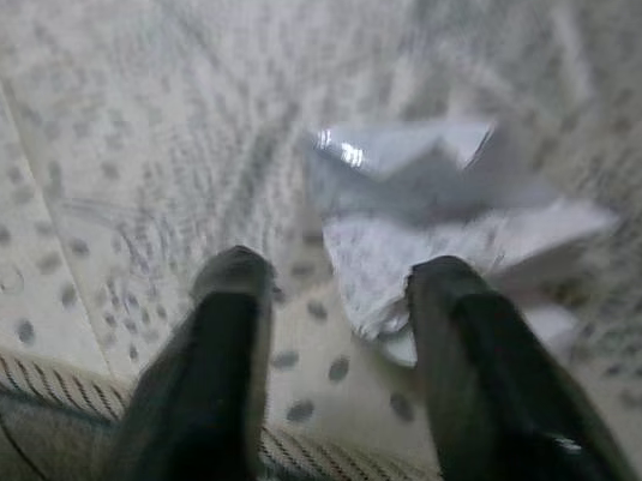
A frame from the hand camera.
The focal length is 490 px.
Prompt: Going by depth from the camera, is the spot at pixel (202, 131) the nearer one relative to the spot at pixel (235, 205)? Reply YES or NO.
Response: NO

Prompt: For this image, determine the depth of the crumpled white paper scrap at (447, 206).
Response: It's 17.1 cm away.

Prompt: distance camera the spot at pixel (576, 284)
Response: It's roughly 14.5 cm from the lens.

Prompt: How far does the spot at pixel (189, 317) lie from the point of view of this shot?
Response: Roughly 7.3 cm.

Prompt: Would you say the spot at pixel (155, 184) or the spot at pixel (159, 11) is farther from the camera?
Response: That would be the spot at pixel (159, 11).

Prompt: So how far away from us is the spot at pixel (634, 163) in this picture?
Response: About 17.8 cm from the camera.

